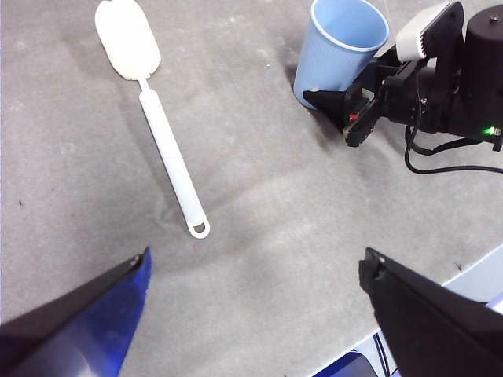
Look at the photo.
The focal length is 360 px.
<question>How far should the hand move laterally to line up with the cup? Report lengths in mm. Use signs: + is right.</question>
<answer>+98</answer>
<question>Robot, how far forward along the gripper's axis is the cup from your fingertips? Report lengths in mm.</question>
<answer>329</answer>
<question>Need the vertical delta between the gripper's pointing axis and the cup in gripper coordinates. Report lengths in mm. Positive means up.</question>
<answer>+95</answer>
